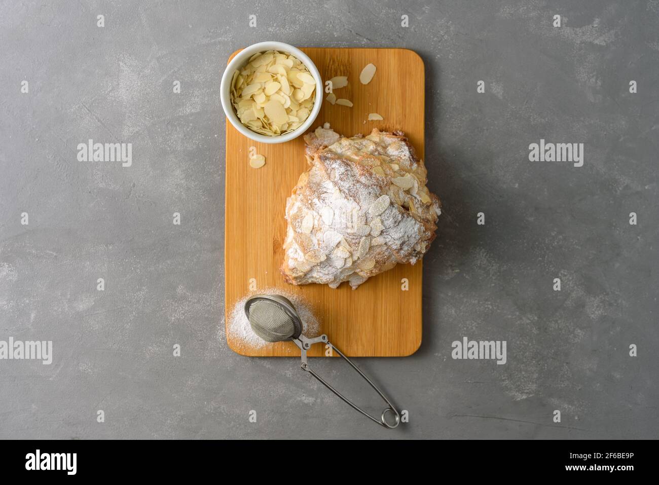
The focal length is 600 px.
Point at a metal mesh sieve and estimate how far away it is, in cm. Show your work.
Location: (289, 327)
Edges: (250, 297), (397, 425)
Span in pixels = √((397 − 250)² + (425 − 297)²) = 195 px
True span ≈ 15.4 cm
Distance = focal length × true span / span in pixels = 600 × 15.4 / 195 = 47.4 cm
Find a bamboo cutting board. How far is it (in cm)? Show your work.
Location: (266, 208)
Edges: (308, 353), (345, 50)
Span in pixels = √((345 − 308)² + (353 − 50)²) = 305 px
True span ≈ 25.1 cm
Distance = focal length × true span / span in pixels = 600 × 25.1 / 305 = 49.4 cm
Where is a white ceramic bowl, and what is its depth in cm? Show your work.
Location: (243, 62)
Edges: (227, 66), (314, 117)
Span in pixels = √((314 − 227)² + (117 − 66)²) = 101 px
True span ≈ 7.7 cm
Distance = focal length × true span / span in pixels = 600 × 7.7 / 101 = 45.7 cm
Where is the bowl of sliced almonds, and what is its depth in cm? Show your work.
Location: (271, 91)
Edges: (223, 74), (319, 110)
Span in pixels = √((319 − 223)² + (110 − 74)²) = 103 px
True span ≈ 7.9 cm
Distance = focal length × true span / span in pixels = 600 × 7.9 / 103 = 46.0 cm
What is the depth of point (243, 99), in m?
0.465
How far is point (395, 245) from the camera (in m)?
0.451
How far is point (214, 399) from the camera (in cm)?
52.5
